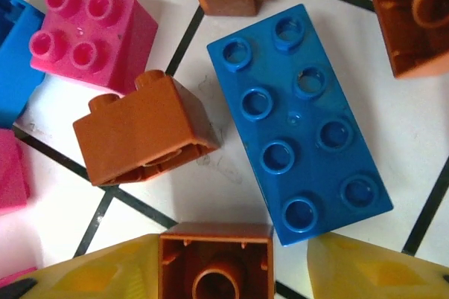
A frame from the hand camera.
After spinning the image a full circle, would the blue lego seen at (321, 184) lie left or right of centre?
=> Right.
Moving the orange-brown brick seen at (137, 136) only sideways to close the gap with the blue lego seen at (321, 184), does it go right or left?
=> Right.
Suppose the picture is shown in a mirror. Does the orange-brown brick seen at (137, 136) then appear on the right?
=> Yes.
